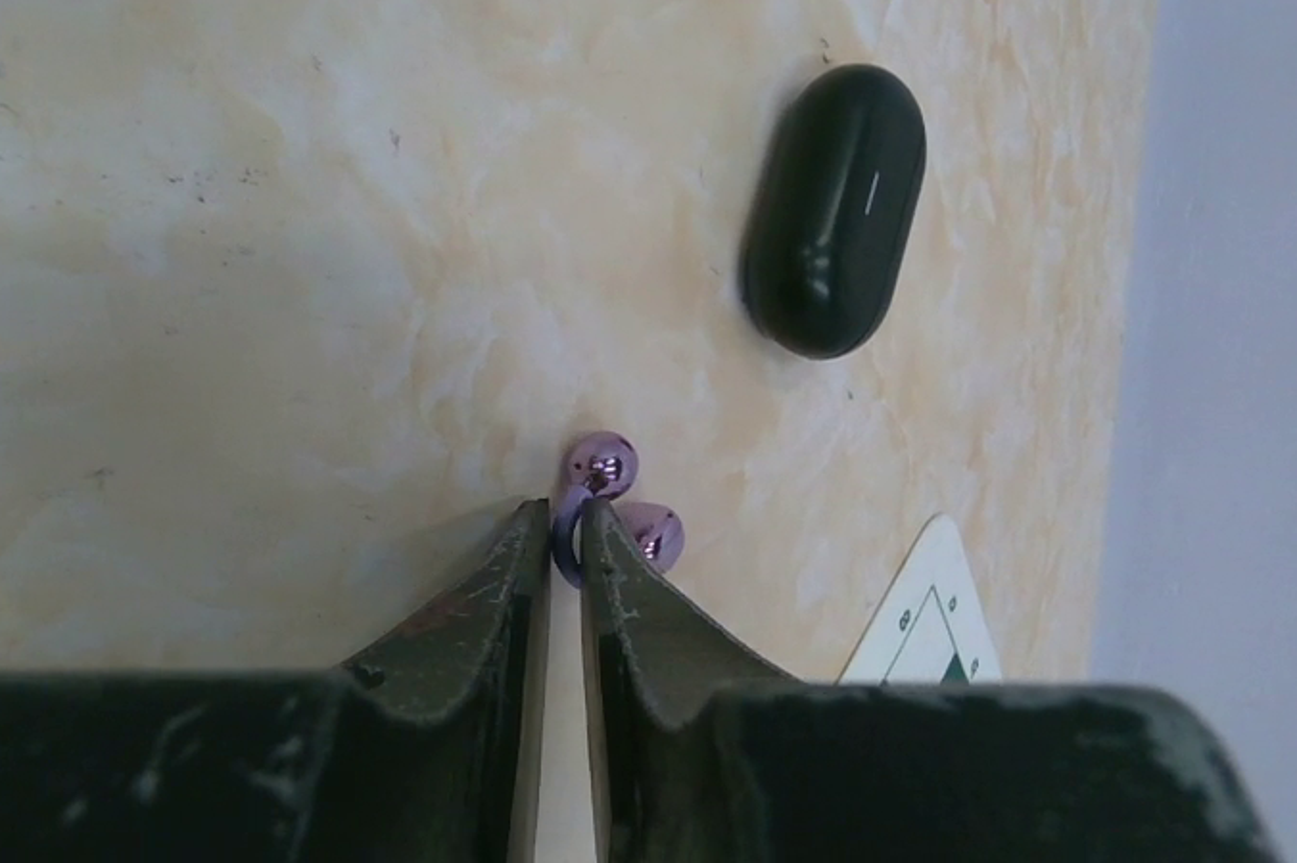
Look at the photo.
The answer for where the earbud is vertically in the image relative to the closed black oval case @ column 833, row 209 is down.
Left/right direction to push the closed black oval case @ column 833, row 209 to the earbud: left.
